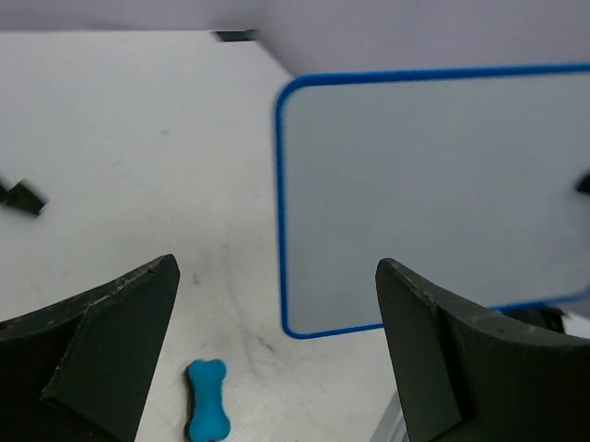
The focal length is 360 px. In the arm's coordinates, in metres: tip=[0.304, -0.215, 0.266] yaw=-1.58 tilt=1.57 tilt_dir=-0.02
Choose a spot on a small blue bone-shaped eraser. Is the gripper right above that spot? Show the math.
Small blue bone-shaped eraser: pixel (209, 425)
Where the gripper would land: (136, 399)
Offset right in the image ≈ 0.063 m
Offset up in the image ≈ -0.019 m
Image right, in the arm's axes = (cos(yaw), sin(yaw)) = (cos(-1.58), sin(-1.58)) = (-0.009, -1.000)
Image up, in the arm's axes = (-sin(yaw), cos(yaw)) = (1.000, -0.009)
Move = offset right * image right + offset up * image up = 0.063 * (-0.009, -1.000) + (-0.019) * (1.000, -0.009) = (-0.020, -0.063) m
New position = tip + move = (0.304, -0.215) + (-0.020, -0.063) = (0.284, -0.278) m
Length of the move = sqrt((-0.020)^2 + (-0.063)^2) = 0.066 m
Lined up (within 0.02 m)? 0.066 >= 0.02, so no
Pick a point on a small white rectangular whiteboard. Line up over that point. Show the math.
Small white rectangular whiteboard: pixel (445, 172)
Where the gripper would land: (136, 399)
Offset right in the image ≈ 0.113 m
Offset up in the image ≈ 0.095 m
Image right, in the arm's axes = (cos(yaw), sin(yaw)) = (cos(-1.58), sin(-1.58)) = (-0.009, -1.000)
Image up, in the arm's axes = (-sin(yaw), cos(yaw)) = (1.000, -0.009)
Move = offset right * image right + offset up * image up = 0.113 * (-0.009, -1.000) + 0.095 * (1.000, -0.009) = (0.094, -0.114) m
New position = tip + move = (0.304, -0.215) + (0.094, -0.114) = (0.398, -0.329) m
Length of the move = sqrt(0.094^2 + (-0.114)^2) = 0.148 m
Lined up before moving (within 0.02 m)? 0.148 >= 0.02, so no
